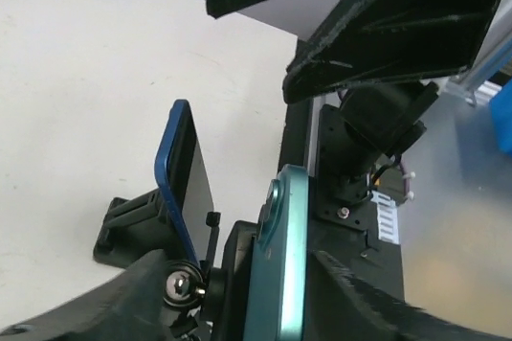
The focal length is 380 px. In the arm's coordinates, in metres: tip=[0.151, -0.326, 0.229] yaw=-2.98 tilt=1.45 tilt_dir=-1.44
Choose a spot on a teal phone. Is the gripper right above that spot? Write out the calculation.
Teal phone: at (270, 267)
Where the gripper would land: (217, 289)
Error right in the picture ≈ 0.005 m
Error up in the picture ≈ -0.013 m, after correcting for the viewing angle (in raw pixels, the point is above the landing spot)
Picture right, in the arm's axes = (cos(yaw), sin(yaw)) = (cos(-2.98), sin(-2.98)) = (-0.987, -0.161)
Picture up, in the arm's axes = (-sin(yaw), cos(yaw)) = (0.161, -0.987)
Move = error right × picture right + error up × picture up = 0.005 × (-0.987, -0.161) + (-0.013) × (0.161, -0.987) = (-0.007, 0.012) m
Target = tip + move = (0.151, -0.326) + (-0.007, 0.012) = (0.144, -0.314) m
Length of the move = √((-0.007)² + 0.012²) = 0.014 m
Lined up (within 0.02 m)? 0.014 < 0.02, so yes
